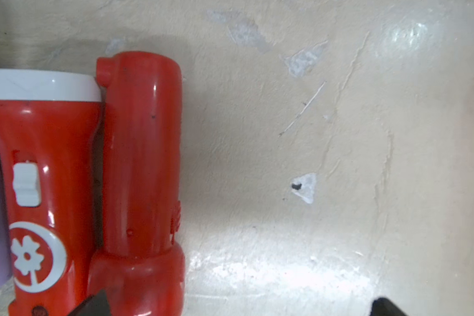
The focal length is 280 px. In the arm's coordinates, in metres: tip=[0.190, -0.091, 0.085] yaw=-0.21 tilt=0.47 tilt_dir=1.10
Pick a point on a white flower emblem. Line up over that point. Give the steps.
White flower emblem: at (28, 256)
Spot straight below the gripper: (226, 244)
Offset right in the image ≈ -0.090 m
Offset up in the image ≈ 0.008 m (measured in the arm's xy plane; from this camera angle, the point appears below the landing spot)
Image right, in the arm's axes = (cos(yaw), sin(yaw)) = (cos(-0.21), sin(-0.21)) = (0.978, -0.208)
Image up, in the arm's axes = (-sin(yaw), cos(yaw)) = (0.208, 0.978)
Move = offset right · image right + offset up · image up = -0.090 · (0.978, -0.208) + 0.008 · (0.208, 0.978) = (-0.086, 0.027) m
New position = tip + move = (0.190, -0.091) + (-0.086, 0.027) = (0.104, -0.064) m
Length of the move = √((-0.086)² + 0.027²) = 0.090 m
Lined up before moving (within 0.02 m)? 0.090 ≥ 0.02, so no
